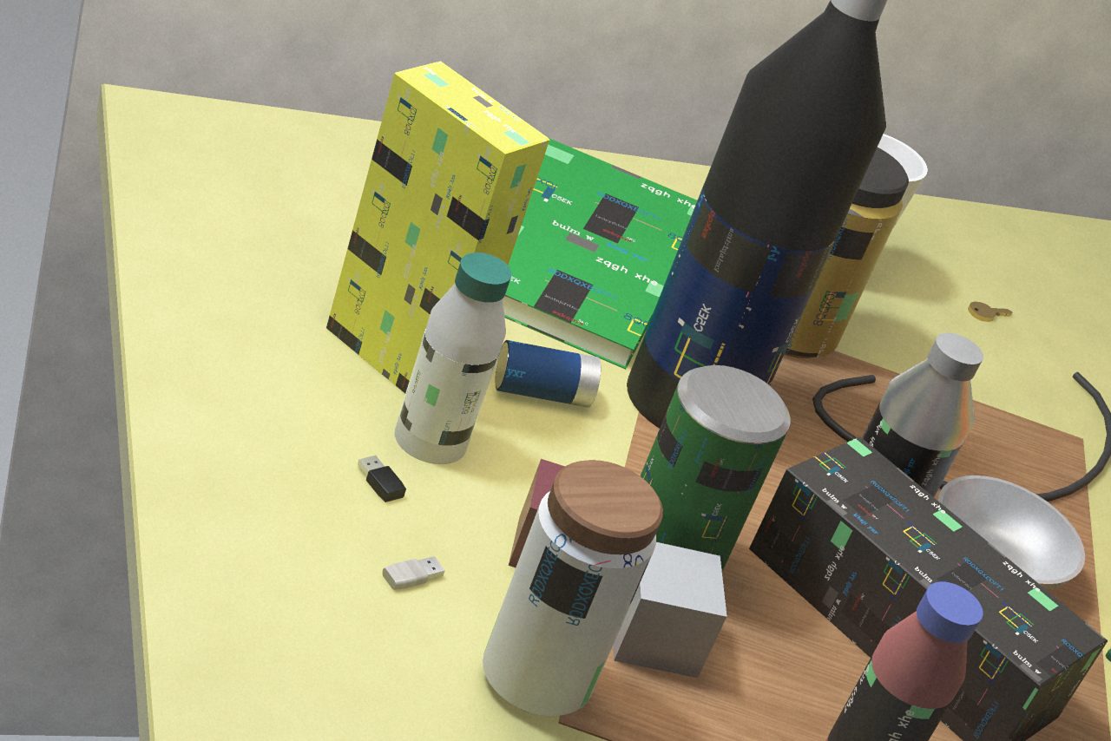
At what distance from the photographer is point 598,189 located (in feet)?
4.574

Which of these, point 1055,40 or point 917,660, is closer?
point 917,660

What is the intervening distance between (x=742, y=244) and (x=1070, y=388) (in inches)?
15.74

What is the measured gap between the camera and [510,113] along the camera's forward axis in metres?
1.082

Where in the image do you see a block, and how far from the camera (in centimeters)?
(673,613), 100.1 centimeters

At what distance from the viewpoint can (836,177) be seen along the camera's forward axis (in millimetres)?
1091

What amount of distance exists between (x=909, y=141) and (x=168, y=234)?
29.18 inches

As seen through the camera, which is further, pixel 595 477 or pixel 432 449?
pixel 432 449

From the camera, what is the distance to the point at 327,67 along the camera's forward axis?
150.0cm

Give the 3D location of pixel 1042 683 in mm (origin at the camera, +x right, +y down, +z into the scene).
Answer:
(262, 168, 1006)

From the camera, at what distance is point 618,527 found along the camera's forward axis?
900 millimetres

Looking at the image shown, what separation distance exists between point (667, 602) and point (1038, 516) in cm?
33.1

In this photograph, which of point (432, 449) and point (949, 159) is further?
point (949, 159)

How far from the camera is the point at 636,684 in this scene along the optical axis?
3.322 feet

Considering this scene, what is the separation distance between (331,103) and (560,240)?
302 millimetres

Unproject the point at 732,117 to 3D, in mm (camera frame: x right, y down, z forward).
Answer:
(105, -151, 1114)

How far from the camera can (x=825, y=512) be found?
1.082 m

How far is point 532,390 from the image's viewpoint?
1.177m

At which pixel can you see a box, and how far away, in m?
(430,210), 1.096 m
